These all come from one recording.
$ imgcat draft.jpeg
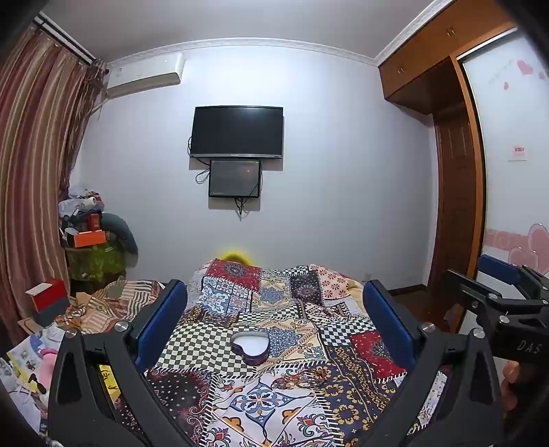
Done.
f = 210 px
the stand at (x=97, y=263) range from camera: 1.14 meters.
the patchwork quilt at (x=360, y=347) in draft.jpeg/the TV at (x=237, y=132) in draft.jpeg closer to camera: The patchwork quilt.
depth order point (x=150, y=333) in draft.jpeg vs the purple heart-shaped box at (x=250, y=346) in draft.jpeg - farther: The purple heart-shaped box at (x=250, y=346) in draft.jpeg.
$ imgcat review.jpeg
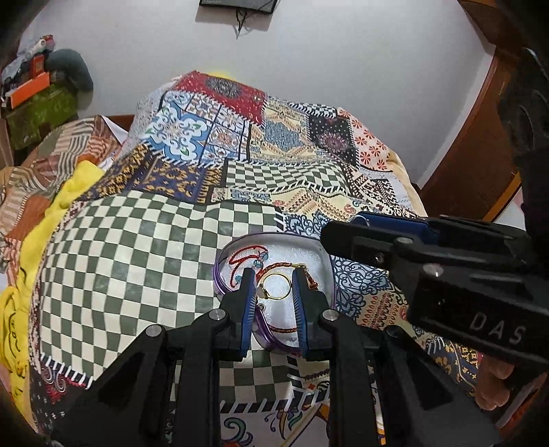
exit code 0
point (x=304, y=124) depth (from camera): 0.57 meters.
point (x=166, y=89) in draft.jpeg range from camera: 1.48 meters.
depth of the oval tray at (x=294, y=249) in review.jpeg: 0.18 meters.
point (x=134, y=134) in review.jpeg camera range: 0.32 meters.
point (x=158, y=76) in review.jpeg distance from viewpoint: 0.90 meters.
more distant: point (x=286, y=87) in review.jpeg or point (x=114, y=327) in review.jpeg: Point (x=286, y=87) in review.jpeg.
